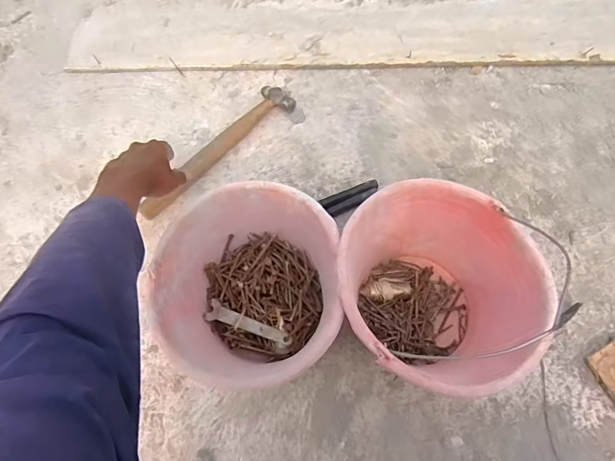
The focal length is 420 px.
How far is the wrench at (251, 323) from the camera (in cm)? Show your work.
Opposite edges: (211, 306), (291, 342)
Real span across the line of sight: about 12.1 cm
Span in pixels = sqrt((291 - 211)^2 + (342 - 306)^2) = 88 px
Depth = focal length * real span / span in pixels = 420 * 12.1 / 88 = 57.8 cm
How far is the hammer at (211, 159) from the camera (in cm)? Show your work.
Opposite edges: (139, 206), (296, 103)
Real span across the line of sight: about 32.4 cm
Span in pixels = sqrt((296 - 139)^2 + (206 - 103)^2) = 188 px
Depth = focal length * real span / span in pixels = 420 * 32.4 / 188 = 72.4 cm
